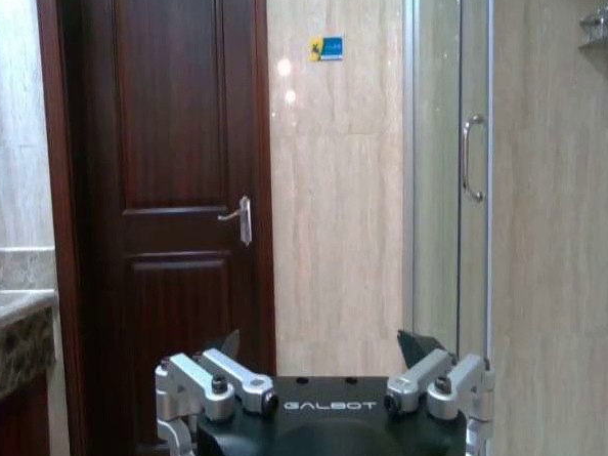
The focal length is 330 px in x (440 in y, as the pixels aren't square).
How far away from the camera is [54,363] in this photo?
1.244 m

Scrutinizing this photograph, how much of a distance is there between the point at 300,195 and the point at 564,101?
105.4 centimetres

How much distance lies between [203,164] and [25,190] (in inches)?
25.72

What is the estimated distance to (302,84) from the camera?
4.083 feet

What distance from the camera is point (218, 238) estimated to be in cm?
134.4

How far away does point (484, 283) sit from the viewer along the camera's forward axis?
82.0 centimetres

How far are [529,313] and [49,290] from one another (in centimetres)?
184.7

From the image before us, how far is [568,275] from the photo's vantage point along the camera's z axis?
129.6 centimetres

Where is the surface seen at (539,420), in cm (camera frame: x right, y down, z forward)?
(94.9, 58.0, 132.0)

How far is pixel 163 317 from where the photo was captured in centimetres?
135.3

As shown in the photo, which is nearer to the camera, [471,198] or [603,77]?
[471,198]

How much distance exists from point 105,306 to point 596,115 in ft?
6.636

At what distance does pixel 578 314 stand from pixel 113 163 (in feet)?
6.278

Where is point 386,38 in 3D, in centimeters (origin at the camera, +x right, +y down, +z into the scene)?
(31.2, -53.8, 124.6)

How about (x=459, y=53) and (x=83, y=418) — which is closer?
(x=459, y=53)

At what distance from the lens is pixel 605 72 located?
1.265 m

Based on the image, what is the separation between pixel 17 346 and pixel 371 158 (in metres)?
1.314

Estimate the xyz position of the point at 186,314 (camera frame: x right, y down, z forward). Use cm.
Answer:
(-48.4, 26.6, 135.4)

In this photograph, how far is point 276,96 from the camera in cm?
124.3

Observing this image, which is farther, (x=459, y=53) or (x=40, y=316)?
(x=40, y=316)

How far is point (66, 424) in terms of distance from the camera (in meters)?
1.253
